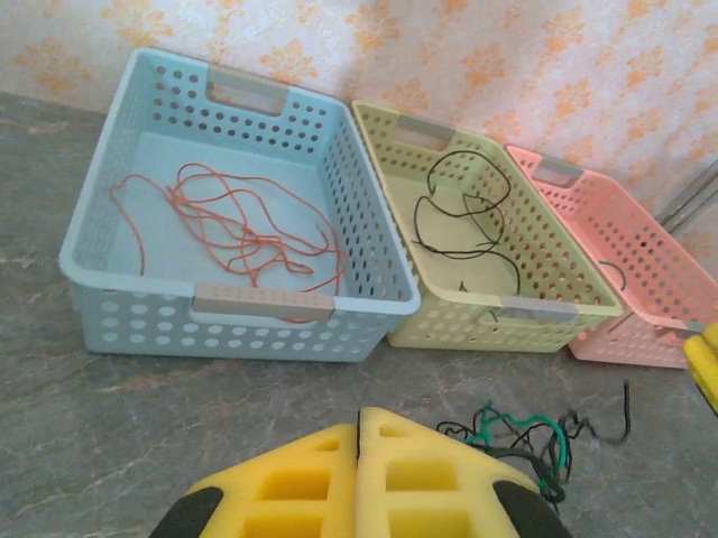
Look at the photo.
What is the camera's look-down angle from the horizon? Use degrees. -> 40 degrees
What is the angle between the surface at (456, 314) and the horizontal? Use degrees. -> 80 degrees
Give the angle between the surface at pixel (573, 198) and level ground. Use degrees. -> 86 degrees
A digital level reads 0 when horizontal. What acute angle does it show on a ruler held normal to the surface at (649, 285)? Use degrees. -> 4 degrees
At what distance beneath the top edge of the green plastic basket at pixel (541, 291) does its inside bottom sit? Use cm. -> 8 centimeters
